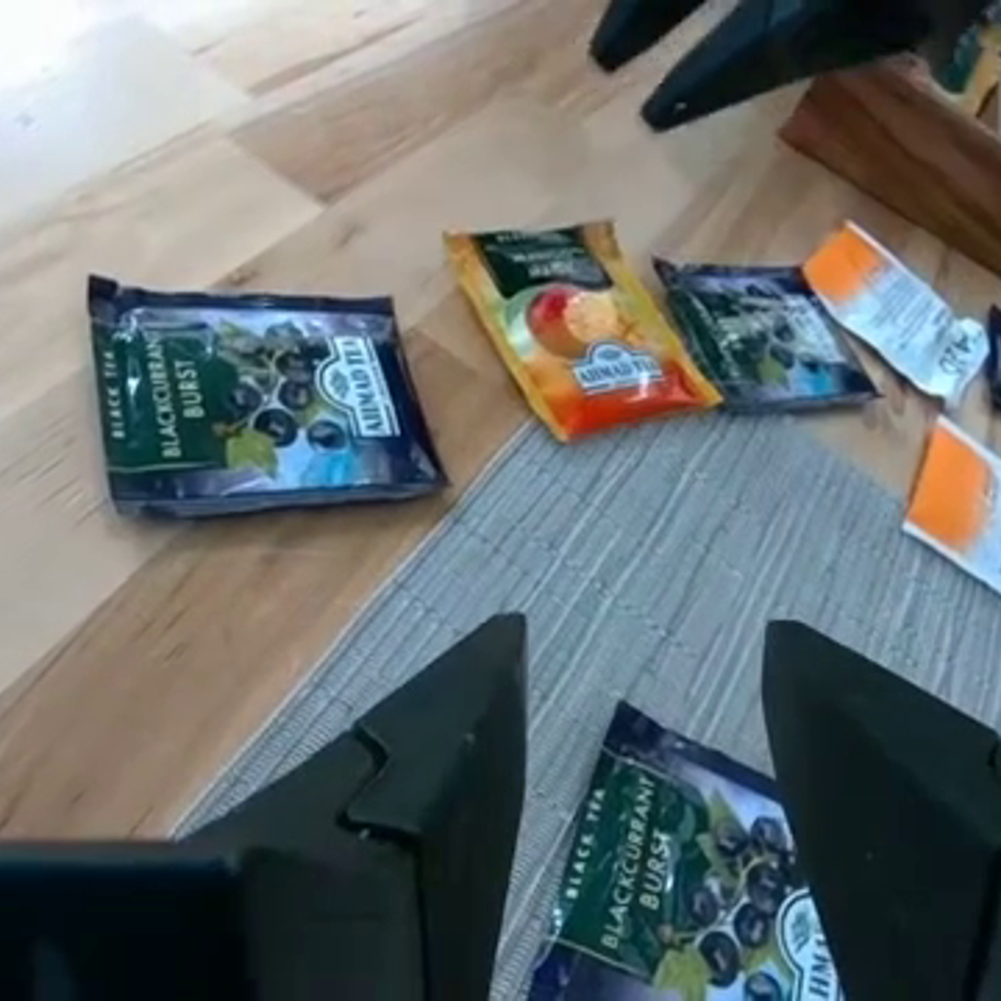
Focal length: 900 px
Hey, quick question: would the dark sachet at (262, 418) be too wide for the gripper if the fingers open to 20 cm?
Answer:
no
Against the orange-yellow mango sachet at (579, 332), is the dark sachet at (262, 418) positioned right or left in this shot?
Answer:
left
